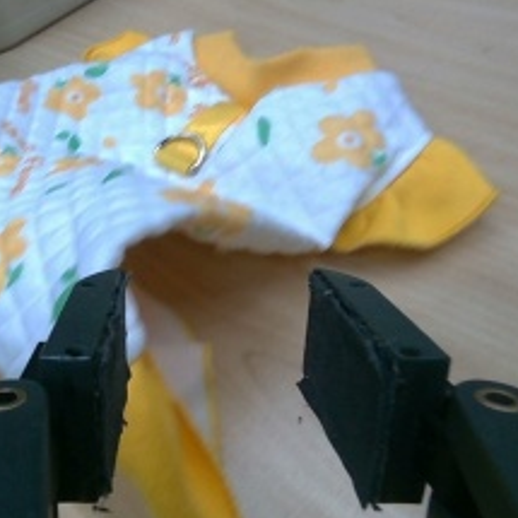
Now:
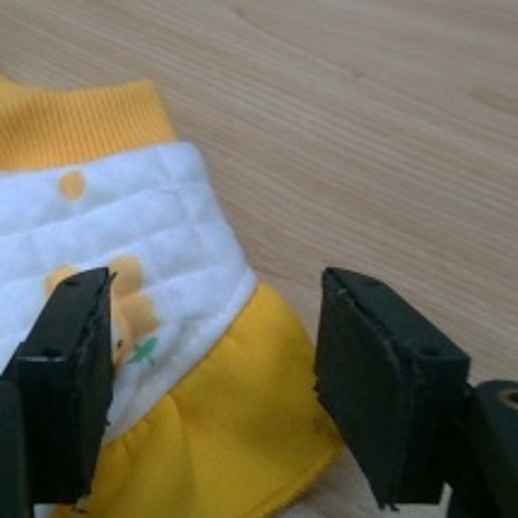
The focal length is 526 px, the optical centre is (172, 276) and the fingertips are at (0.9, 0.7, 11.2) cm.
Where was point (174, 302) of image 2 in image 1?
[390, 140]
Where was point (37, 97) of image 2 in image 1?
[303, 52]
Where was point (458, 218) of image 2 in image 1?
out of view
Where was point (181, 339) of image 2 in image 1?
[394, 158]
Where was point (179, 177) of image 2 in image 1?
[387, 88]
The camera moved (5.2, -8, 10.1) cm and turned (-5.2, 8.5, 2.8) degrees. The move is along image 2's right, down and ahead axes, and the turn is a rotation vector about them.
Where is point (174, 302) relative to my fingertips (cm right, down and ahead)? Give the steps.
Match in image 1: (390, 140)
Lens distortion: small
With the camera's turn undone = (390, 140) rotated by (5.2, -8.5, -2.8) degrees = (300, 87)
Shift in y = 87 - 302 = -215 px
Pixels from centre = 87 - 276 = -189 px
Depth = (focal length * move down - pixels from centre * move ahead) / shift = (526 * (-8) - (-189) * 10.1) / (-215) = (-4208 - (-1908.9)) / (-215) = -2299.1 / (-215) = 10.7 cm
Right of the camera = (x - centre x) * depth / focal length = (174 - 172) * 10.7 / 526 = 0.0 cm
Down from the camera = (y - centre y) * depth / focal length = (302 - 276) * 10.7 / 526 = 0.5 cm
Offset = (right, down, depth) - fingertips = (0.0, 0.5, 10.7) - (0.9, 0.7, 11.2) = (-0.9, -0.2, -0.5) cm
Between the fingers? yes
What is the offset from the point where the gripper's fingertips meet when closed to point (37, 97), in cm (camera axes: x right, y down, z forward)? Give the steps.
Match in image 1: (303, 52)
Lens distortion: small
With the camera's turn undone = (303, 52) rotated by (5.2, -8.5, -2.8) degrees = (214, -5)
Shift in x = 214 - 37 = 177 px
Pixels from centre = 214 - 172 = 42 px
Depth = (focal length * move right - pixels from centre * move ahead) / shift = (526 * 5.2 - 42 * 10.1) / 177 = (2735.2 - 424.2) / 177 = 2311 / 177 = 13.1 cm
Right of the camera = (x - centre x) * depth / focal length = (37 - 172) * 13.1 / 526 = -3.4 cm
Down from the camera = (y - centre y) * depth / focal length = (97 - 276) * 13.1 / 526 = -4.5 cm
Offset = (right, down, depth) - fingertips = (-3.4, -4.5, 13.1) - (0.9, 0.7, 11.2) = (-4.3, -5.2, 1.9) cm
Between the fingers? no
